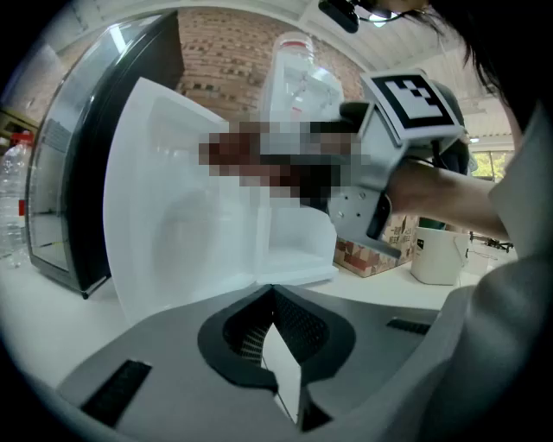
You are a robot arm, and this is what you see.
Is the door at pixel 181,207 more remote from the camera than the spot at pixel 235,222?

No.

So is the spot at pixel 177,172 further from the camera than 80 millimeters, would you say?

Yes.

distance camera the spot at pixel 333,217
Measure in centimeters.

Approximately 12.5 centimeters.

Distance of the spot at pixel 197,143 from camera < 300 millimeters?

Yes.

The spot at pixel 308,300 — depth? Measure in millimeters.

Approximately 60 millimeters.

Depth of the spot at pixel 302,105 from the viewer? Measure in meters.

Approximately 0.345 meters.

